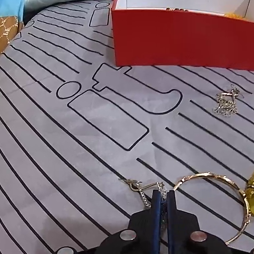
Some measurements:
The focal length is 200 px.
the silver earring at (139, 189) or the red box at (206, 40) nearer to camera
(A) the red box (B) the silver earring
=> (B)
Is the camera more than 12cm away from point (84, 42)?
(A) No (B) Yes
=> (B)
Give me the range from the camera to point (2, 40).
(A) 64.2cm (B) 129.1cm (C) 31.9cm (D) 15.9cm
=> (C)
